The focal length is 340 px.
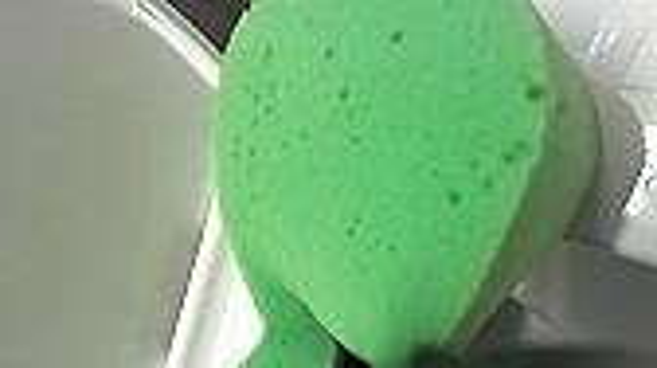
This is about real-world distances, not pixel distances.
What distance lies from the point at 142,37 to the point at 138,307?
0.547ft

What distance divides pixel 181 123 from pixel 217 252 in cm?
8.4

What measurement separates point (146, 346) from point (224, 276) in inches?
2.99

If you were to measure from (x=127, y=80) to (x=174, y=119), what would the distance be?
0.032m

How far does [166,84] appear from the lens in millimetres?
199

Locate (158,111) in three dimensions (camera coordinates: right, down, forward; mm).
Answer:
(-95, -45, 202)

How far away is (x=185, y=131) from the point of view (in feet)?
0.692

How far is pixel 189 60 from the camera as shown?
19.7cm

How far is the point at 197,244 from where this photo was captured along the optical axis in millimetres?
229

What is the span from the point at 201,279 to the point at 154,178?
0.072 meters

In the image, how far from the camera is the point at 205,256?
0.731ft

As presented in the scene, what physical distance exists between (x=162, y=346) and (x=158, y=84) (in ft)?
0.571

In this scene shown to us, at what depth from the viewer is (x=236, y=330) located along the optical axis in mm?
212

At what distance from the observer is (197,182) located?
8.70 inches

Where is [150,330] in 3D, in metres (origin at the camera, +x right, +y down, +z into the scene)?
(-0.114, 0.097, 0.230)

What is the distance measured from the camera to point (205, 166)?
0.219 meters

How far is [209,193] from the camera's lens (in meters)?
0.224

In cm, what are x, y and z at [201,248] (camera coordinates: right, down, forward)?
(-7.8, 4.1, 22.6)
